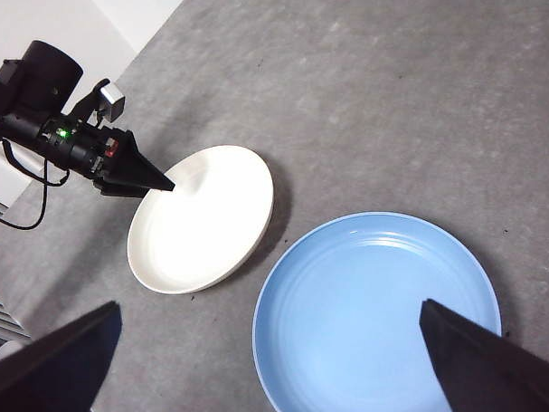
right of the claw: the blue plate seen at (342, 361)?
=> yep
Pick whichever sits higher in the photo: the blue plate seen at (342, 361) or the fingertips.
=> the fingertips
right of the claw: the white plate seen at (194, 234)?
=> nope
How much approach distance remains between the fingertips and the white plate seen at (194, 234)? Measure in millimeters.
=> 346
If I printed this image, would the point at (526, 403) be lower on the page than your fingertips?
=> yep
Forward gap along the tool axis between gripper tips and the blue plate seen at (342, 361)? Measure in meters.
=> 0.17
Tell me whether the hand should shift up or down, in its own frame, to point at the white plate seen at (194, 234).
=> down
